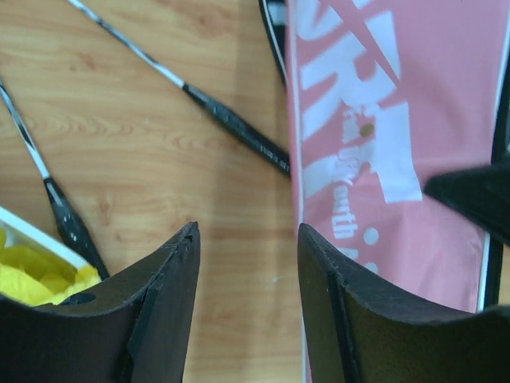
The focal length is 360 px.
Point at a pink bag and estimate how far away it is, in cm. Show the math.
Pixel: (397, 50)
Endpoints: (290, 146), (491, 149)
Apparent span = sqrt((491 - 290)^2 + (149 - 146)^2) = 201 px
True span: about 15.6 cm
Distance from the camera = focal length * true span / apparent span = 360 * 15.6 / 201 = 27.9 cm
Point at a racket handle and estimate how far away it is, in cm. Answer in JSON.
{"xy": [72, 229], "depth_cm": 35.3}
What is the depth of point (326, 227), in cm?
27.0
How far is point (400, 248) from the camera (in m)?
0.23
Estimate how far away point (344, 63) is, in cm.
31.0
